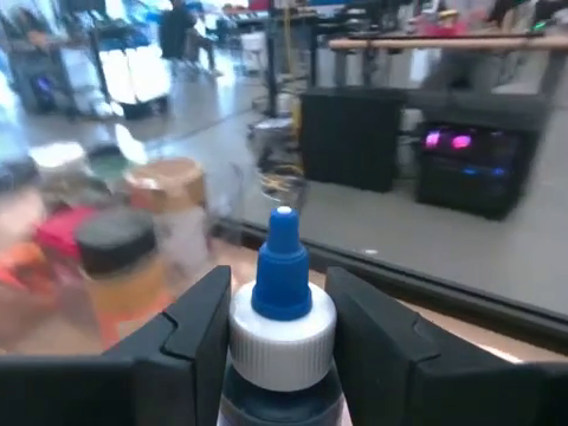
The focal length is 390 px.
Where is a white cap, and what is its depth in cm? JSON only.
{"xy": [282, 349], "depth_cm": 8.3}
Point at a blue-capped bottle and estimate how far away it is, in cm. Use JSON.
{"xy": [282, 388], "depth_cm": 8.6}
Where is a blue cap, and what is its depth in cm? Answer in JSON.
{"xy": [282, 297], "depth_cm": 8.6}
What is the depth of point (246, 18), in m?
4.36
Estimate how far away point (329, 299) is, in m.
0.09
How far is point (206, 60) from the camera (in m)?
4.53
